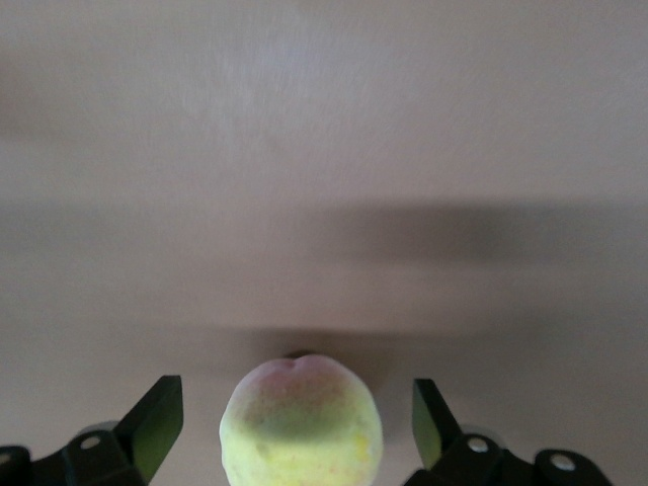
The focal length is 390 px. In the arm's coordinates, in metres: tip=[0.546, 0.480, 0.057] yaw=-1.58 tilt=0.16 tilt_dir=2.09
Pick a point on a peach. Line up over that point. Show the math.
Peach: pixel (300, 424)
Going straight down, the gripper lands at: (309, 361)
Error right in the image ≈ 0.000 m
Error up in the image ≈ -0.018 m
Image right, in the arm's axes = (cos(yaw), sin(yaw)) = (cos(-1.58), sin(-1.58)) = (-0.009, -1.000)
Image up, in the arm's axes = (-sin(yaw), cos(yaw)) = (1.000, -0.009)
Move = error right × image right + error up × image up = 0.000 × (-0.009, -1.000) + (-0.018) × (1.000, -0.009) = (-0.018, 0.000) m
New position = tip + move = (0.546, 0.480) + (-0.018, 0.000) = (0.528, 0.480) m
Distance to move = √((-0.018)² + 0.000²) = 0.018 m
Already lined up (within 0.02 m)? 0.018 < 0.02, so yes
